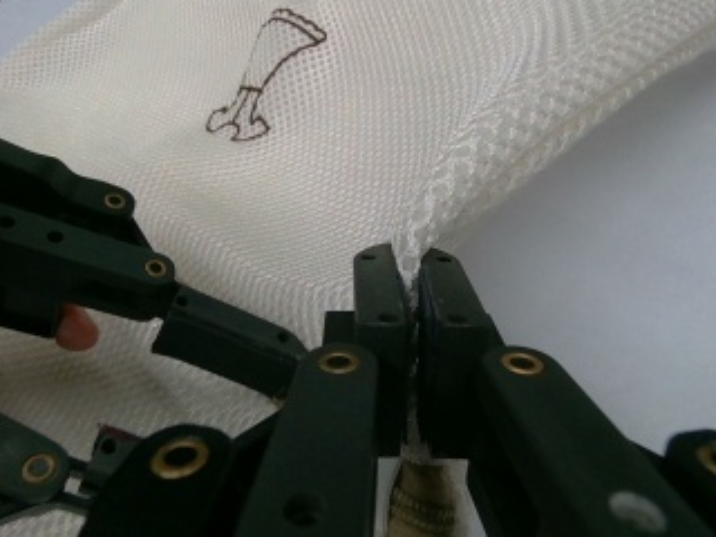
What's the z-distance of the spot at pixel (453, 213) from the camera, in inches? around 4 inches
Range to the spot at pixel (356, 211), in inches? around 7 inches
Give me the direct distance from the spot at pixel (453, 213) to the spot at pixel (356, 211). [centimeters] around 8 centimeters
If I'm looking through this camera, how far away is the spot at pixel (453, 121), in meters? around 0.19 meters
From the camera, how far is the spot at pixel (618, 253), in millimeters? around 164 millimeters
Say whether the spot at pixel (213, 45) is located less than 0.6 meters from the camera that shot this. yes
